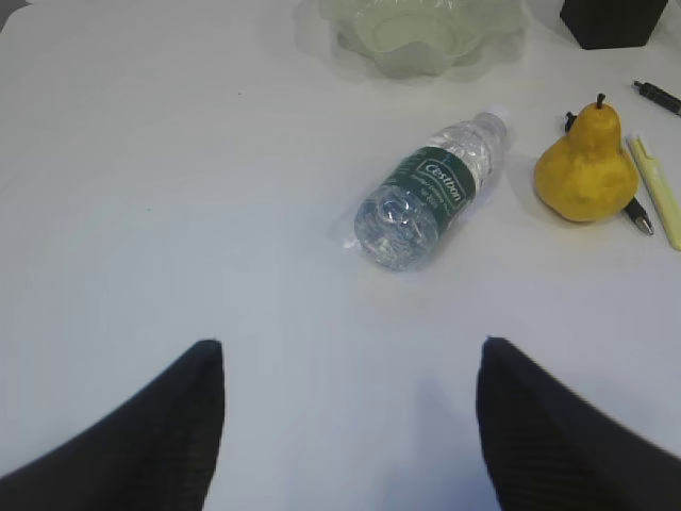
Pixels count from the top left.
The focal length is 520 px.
The horizontal direction the bottle must move in the image to reach the yellow pear is right.
From the yellow pear at <585, 175>, the spot where the yellow knife at <649, 165> is lies, in the camera's frame, 8.5 centimetres right, 1.6 centimetres up and 6.6 centimetres forward.
